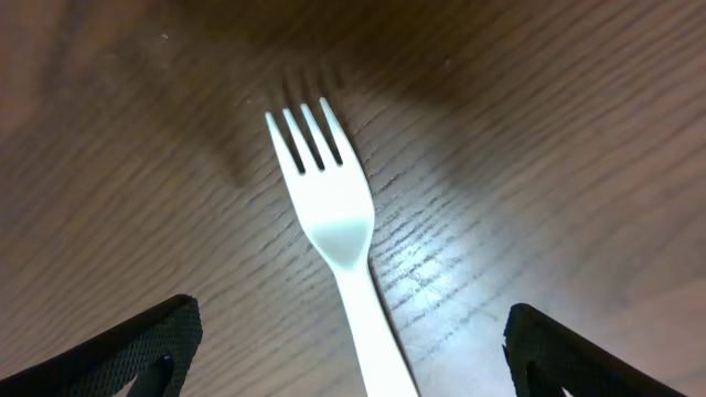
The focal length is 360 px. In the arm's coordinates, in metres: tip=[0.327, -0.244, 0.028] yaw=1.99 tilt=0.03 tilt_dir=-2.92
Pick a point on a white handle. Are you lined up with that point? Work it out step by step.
White handle: at (383, 368)
Spot straight below the gripper: (349, 258)
Offset right in the image ~ 0.015 m
Offset up in the image ~ -0.056 m
Image right, in the arm's axes = (cos(yaw), sin(yaw)) = (cos(1.99), sin(1.99)) = (-0.407, 0.913)
Image up, in the arm's axes = (-sin(yaw), cos(yaw)) = (-0.913, -0.407)
Move = offset right * image right + offset up * image up = 0.015 * (-0.407, 0.913) + (-0.056) * (-0.913, -0.407) = (0.045, 0.036) m
Goal = tip + move = (0.327, -0.244) + (0.045, 0.036) = (0.372, -0.208) m
Length of the move = sqrt(0.045**2 + 0.036**2) = 0.058 m
Lined up (within 0.02 m)? 0.058 >= 0.02, so no
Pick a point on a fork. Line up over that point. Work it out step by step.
Fork: at (329, 191)
Spot straight below the gripper: (349, 258)
Offset right in the image ~ -0.006 m
Offset up in the image ~ 0.025 m
Image right, in the arm's axes = (cos(yaw), sin(yaw)) = (cos(1.99), sin(1.99)) = (-0.407, 0.913)
Image up, in the arm's axes = (-sin(yaw), cos(yaw)) = (-0.913, -0.407)
Move = offset right * image right + offset up * image up = -0.006 * (-0.407, 0.913) + 0.025 * (-0.913, -0.407) = (-0.020, -0.016) m
Goal = tip + move = (0.327, -0.244) + (-0.020, -0.016) = (0.307, -0.260) m
Length of the move = sqrt((-0.020)**2 + (-0.016)**2) = 0.026 m
Already lined up (within 0.02 m)? 0.026 >= 0.02, so no
